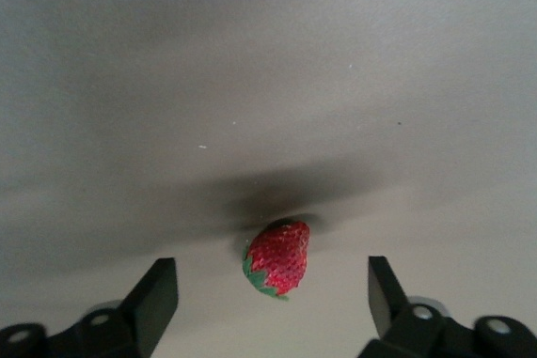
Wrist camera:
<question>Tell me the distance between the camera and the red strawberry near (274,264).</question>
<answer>Looks like 168 mm.</answer>
